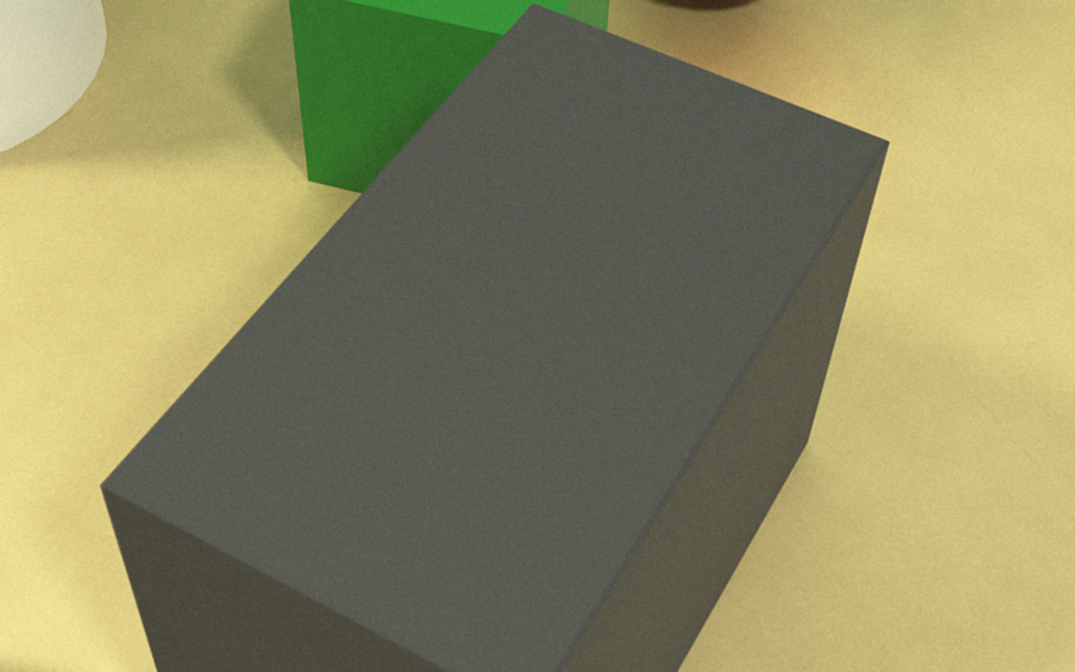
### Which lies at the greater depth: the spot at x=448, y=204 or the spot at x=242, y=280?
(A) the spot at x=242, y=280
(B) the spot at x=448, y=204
A

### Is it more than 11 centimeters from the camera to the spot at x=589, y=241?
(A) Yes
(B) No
A

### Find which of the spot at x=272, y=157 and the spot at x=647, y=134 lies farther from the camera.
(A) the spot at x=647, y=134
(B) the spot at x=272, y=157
B

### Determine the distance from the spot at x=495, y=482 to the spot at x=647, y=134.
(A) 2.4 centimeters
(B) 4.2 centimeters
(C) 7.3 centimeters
C

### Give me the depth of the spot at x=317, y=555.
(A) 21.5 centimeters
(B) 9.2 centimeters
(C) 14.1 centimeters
A

